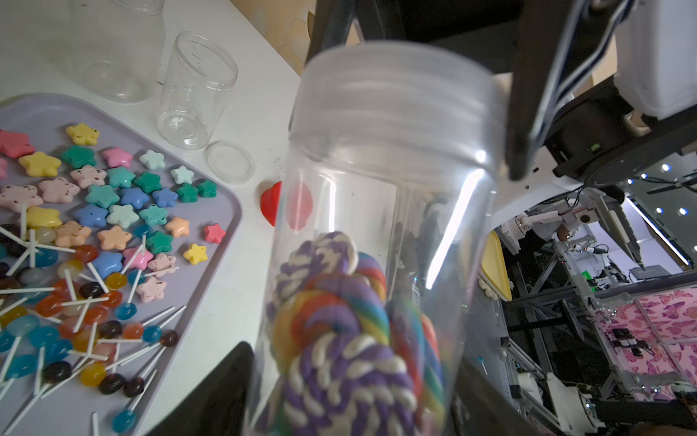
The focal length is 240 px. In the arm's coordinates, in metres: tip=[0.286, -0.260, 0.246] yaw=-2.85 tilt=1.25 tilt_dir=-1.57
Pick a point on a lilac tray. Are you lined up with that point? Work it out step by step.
Lilac tray: pixel (76, 397)
Spot straight below the gripper: (193, 397)
Offset right in the image ≈ -0.082 m
Offset up in the image ≈ -0.003 m
Image right, in the arm's axes = (cos(yaw), sin(yaw)) = (cos(-2.85), sin(-2.85)) = (-0.958, -0.287)
Image up, in the arm's axes = (-sin(yaw), cos(yaw)) = (0.287, -0.958)
Move = offset right × image right + offset up × image up = -0.082 × (-0.958, -0.287) + (-0.003) × (0.287, -0.958) = (0.078, 0.026) m
New position = tip + move = (0.286, -0.260) + (0.078, 0.026) = (0.364, -0.234) m
Length of the move = √(0.078² + 0.026²) = 0.082 m
Lined up (within 0.02 m)? 0.082 ≥ 0.02, so no
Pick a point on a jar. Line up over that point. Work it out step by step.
Jar: pixel (117, 41)
Spot straight below the gripper: (193, 397)
Offset right in the image ≈ -0.191 m
Offset up in the image ≈ 0.267 m
Image right, in the arm's axes = (cos(yaw), sin(yaw)) = (cos(-2.85), sin(-2.85)) = (-0.958, -0.287)
Image up, in the arm's axes = (-sin(yaw), cos(yaw)) = (0.287, -0.958)
Move = offset right × image right + offset up × image up = -0.191 × (-0.958, -0.287) + 0.267 × (0.287, -0.958) = (0.260, -0.201) m
New position = tip + move = (0.286, -0.260) + (0.260, -0.201) = (0.546, -0.461) m
Length of the move = √(0.260² + (-0.201)²) = 0.329 m
Lined up already (within 0.02 m)? 0.329 ≥ 0.02, so no
